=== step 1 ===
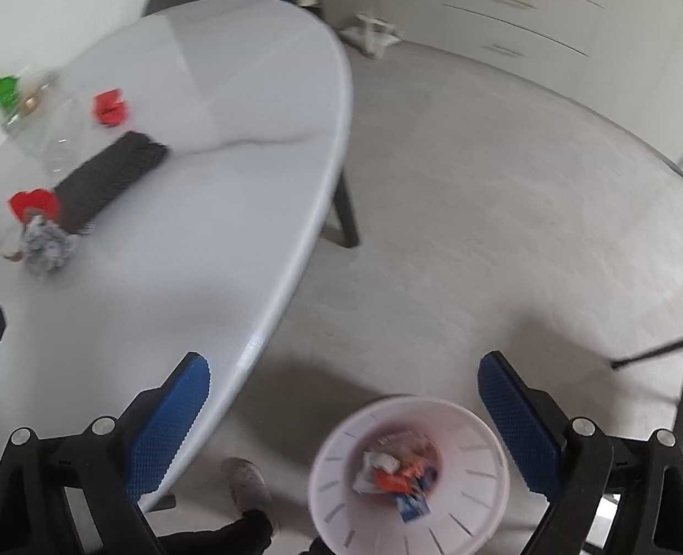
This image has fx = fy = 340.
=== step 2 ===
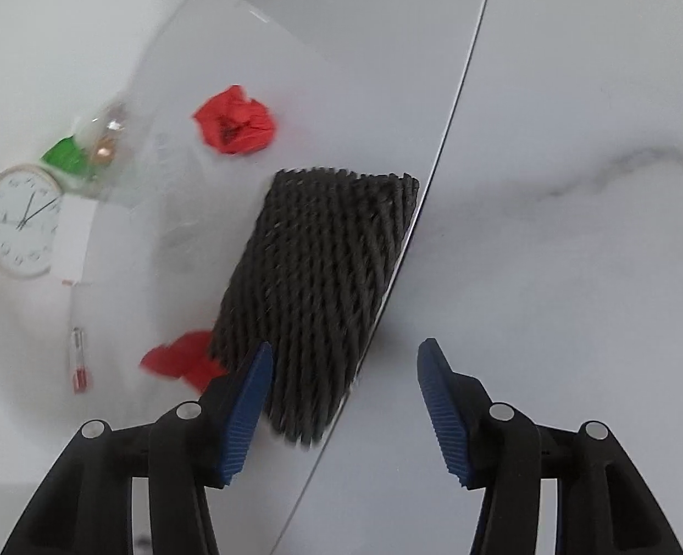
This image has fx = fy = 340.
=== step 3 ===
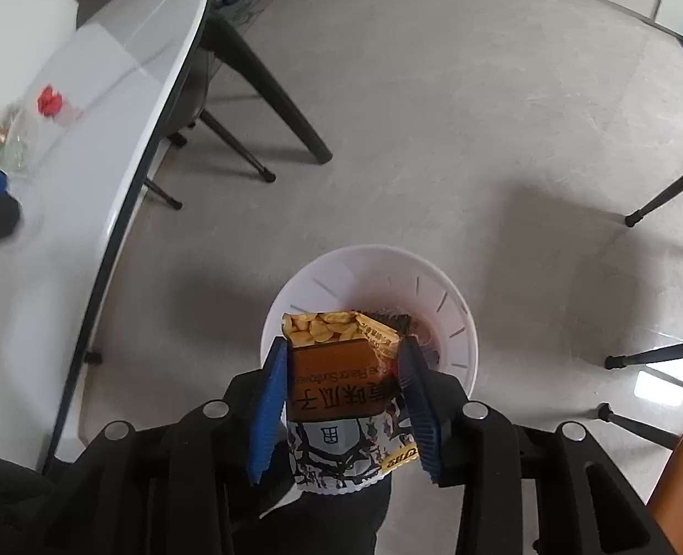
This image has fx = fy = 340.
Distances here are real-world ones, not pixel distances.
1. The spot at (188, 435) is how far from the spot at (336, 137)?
about 111.9 centimetres
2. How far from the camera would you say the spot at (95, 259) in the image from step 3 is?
about 21.8 centimetres
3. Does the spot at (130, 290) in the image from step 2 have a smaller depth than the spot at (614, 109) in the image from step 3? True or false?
true
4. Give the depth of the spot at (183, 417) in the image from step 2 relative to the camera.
about 7.4 centimetres
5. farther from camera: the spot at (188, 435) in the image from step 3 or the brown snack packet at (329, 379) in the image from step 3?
the brown snack packet at (329, 379) in the image from step 3
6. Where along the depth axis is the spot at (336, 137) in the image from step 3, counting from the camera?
about 106.7 centimetres
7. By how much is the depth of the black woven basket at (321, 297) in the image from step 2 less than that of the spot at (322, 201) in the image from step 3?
87.2 centimetres
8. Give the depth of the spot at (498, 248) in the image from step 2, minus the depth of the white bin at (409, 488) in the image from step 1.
-37.2 centimetres
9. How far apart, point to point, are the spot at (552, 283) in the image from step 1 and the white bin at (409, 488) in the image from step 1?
about 82.3 centimetres
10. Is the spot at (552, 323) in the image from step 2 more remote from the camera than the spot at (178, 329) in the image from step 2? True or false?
false
